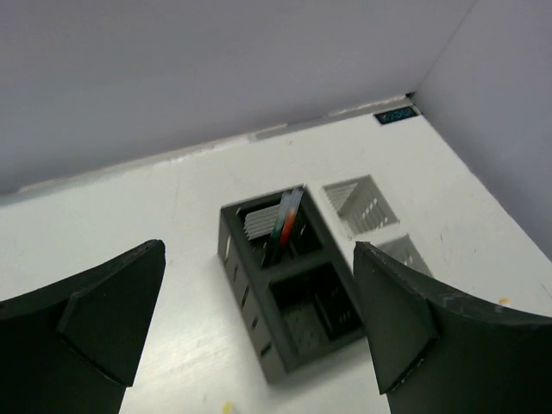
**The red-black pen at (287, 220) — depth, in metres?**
0.403 metres

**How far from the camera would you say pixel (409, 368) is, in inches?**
3.5 inches

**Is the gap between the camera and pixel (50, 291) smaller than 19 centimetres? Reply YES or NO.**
YES

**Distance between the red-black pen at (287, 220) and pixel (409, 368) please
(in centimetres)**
31.7 centimetres

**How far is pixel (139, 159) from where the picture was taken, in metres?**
0.567 metres

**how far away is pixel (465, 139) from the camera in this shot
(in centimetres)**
70.5 centimetres

